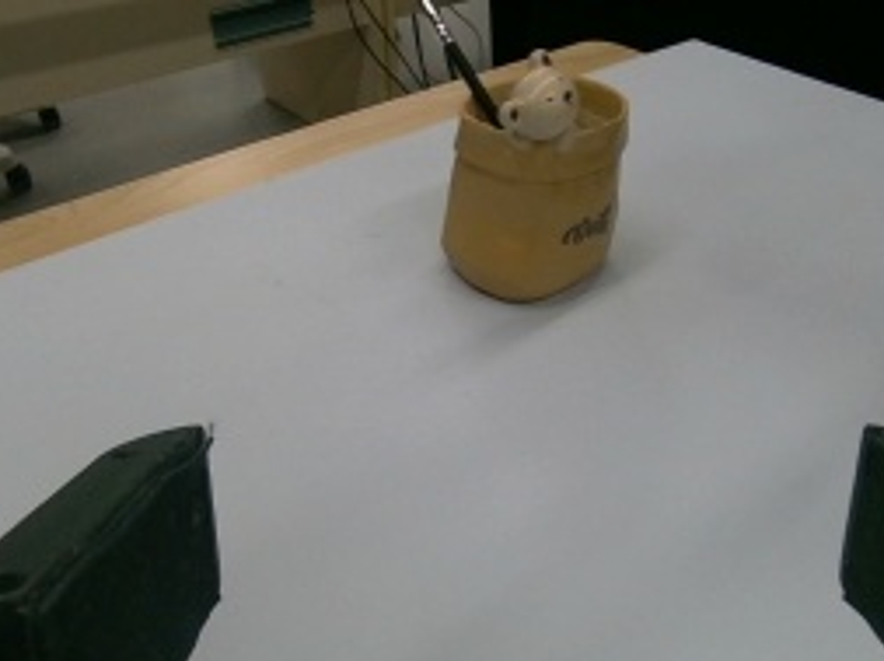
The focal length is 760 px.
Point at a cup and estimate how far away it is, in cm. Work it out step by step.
Pixel: (529, 201)
Endpoints: (454, 176), (616, 199)
Size in pixels = sqrt((616 - 454)^2 + (199 - 176)^2) = 164 px
Actual size ≈ 7.4 cm
Depth = focal length * actual size / size in pixels = 760 * 7.4 / 164 = 34.3 cm
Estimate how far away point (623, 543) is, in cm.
25.3
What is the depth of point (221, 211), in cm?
41.9
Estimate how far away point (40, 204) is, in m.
1.627
